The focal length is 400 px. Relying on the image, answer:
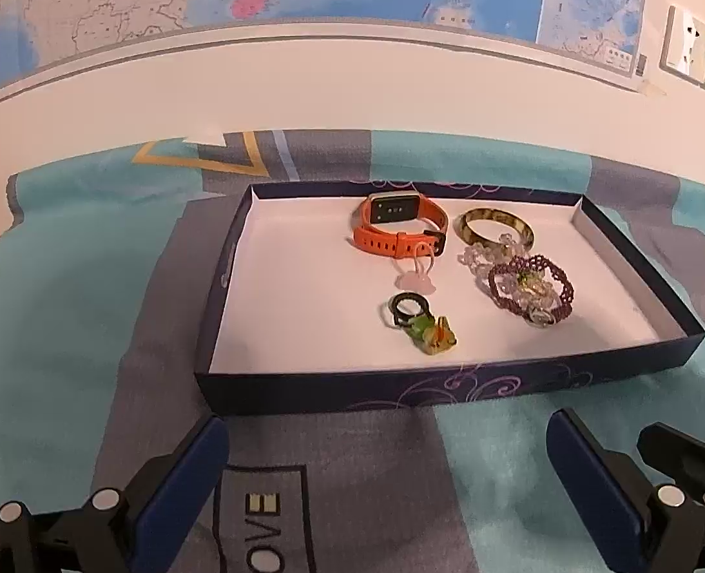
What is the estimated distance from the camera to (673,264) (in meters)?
0.289

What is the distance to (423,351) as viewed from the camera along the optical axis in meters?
0.209

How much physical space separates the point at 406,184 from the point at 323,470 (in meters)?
0.227

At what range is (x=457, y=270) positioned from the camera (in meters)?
0.267

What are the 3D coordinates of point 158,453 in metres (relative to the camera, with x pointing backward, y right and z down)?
(-0.156, -0.091, 0.075)

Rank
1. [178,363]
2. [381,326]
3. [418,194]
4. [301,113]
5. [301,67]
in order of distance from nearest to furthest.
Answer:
[178,363], [381,326], [418,194], [301,67], [301,113]

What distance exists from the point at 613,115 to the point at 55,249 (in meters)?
0.598

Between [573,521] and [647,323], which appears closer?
[573,521]

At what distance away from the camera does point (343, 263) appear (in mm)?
266

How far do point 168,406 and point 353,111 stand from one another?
307 millimetres

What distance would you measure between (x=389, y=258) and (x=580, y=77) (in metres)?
0.308

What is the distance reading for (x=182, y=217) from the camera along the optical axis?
0.314 m

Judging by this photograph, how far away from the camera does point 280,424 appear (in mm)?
174

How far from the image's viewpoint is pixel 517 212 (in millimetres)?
323

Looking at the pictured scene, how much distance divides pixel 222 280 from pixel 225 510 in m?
0.122

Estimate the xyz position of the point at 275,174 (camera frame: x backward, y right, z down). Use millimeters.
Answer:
(-375, -77, -110)

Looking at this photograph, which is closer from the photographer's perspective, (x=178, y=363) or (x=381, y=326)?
(x=178, y=363)

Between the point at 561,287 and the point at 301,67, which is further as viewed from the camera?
the point at 301,67

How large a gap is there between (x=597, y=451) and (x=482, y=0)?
38.3cm

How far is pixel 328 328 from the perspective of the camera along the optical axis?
0.724 ft

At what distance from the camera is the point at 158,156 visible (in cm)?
34.9

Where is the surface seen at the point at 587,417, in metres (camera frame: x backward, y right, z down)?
(-0.174, 0.123, 0.069)

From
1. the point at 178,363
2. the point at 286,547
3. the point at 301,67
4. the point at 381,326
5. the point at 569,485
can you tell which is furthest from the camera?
the point at 301,67
